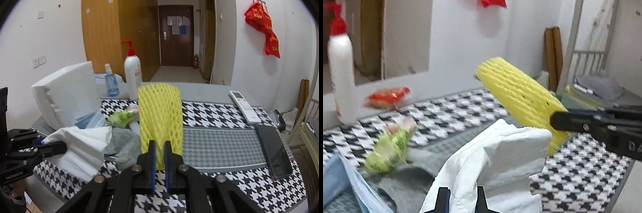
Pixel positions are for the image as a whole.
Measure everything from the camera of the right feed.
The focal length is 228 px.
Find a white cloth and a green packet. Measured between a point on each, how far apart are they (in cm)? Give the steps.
White cloth: at (506, 151), depth ≈ 13.2 cm
Green packet: at (388, 147), depth ≈ 24.8 cm
Gap across the image ≈ 10.8 cm
Depth gap = 24.8 - 13.2 = 11.6 cm
Straight-line distance = sqrt(gap across the image^2 + depth gap^2) = sqrt(10.8^2 + 11.6^2) = 15.8 cm
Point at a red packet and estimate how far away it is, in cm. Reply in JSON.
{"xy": [388, 97], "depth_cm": 40.1}
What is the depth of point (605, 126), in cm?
15.3
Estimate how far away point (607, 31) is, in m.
1.761
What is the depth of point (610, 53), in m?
1.797
